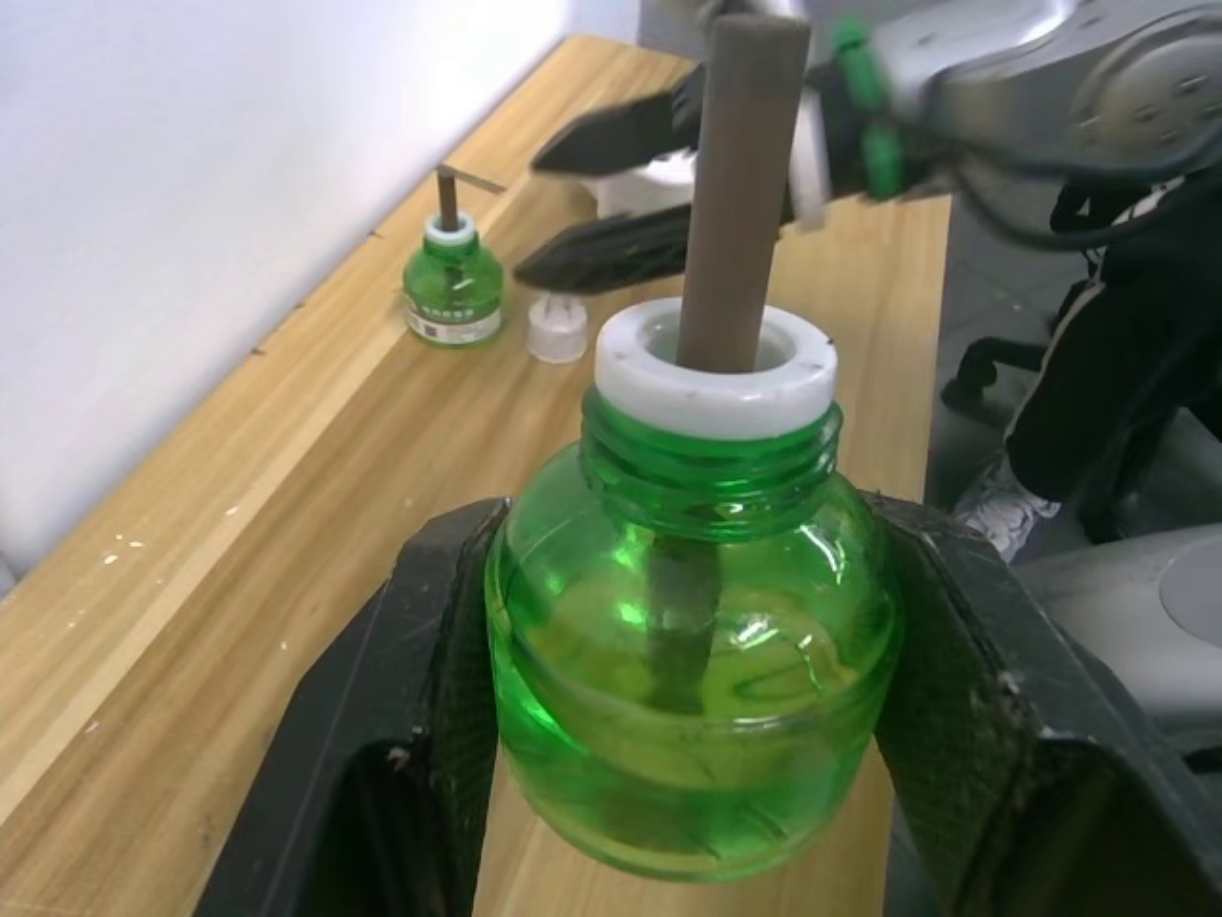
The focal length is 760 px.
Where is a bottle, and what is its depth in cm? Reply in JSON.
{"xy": [697, 625], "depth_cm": 6.8}
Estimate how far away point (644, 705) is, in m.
0.068
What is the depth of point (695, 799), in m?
0.072
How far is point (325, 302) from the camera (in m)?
0.375
